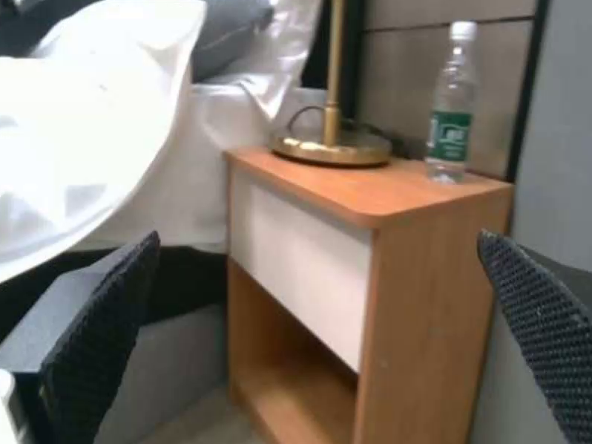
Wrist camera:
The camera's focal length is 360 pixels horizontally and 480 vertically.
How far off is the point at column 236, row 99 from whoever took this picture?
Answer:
68.6 centimeters
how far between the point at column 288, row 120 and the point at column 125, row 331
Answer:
68.2 centimeters
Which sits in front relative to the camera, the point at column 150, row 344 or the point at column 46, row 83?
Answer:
The point at column 46, row 83
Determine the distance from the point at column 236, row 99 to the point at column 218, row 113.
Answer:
4.2 centimeters
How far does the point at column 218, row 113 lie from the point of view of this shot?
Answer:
66.8 centimeters
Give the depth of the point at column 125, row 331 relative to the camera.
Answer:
9.6 centimeters
